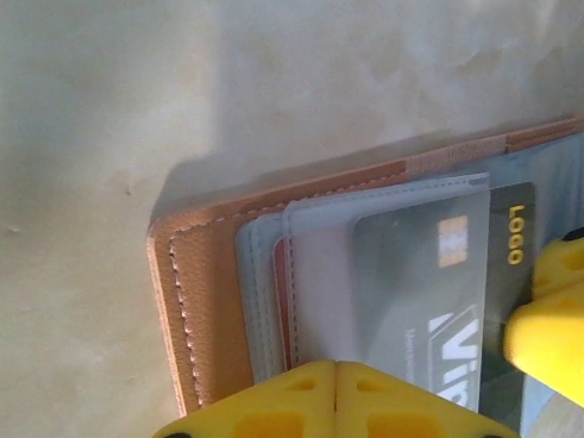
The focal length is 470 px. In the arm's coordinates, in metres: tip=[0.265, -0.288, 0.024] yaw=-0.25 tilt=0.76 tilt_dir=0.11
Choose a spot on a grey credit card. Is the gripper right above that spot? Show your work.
Grey credit card: pixel (434, 282)
Where the gripper would land: (298, 362)
Offset right in the picture ≈ 0.027 m
Offset up in the picture ≈ 0.016 m
Picture right, in the arm's axes = (cos(yaw), sin(yaw)) = (cos(-0.25), sin(-0.25)) = (0.969, -0.247)
Picture up, in the arm's axes = (-sin(yaw), cos(yaw)) = (0.247, 0.969)
Move = offset right * picture right + offset up * picture up = 0.027 * (0.969, -0.247) + 0.016 * (0.247, 0.969) = (0.030, 0.009) m
New position = tip + move = (0.265, -0.288) + (0.030, 0.009) = (0.295, -0.279) m
Distance to move = sqrt(0.030^2 + 0.009^2) = 0.031 m
Lined up (within 0.02 m)? 0.031 >= 0.02, so no
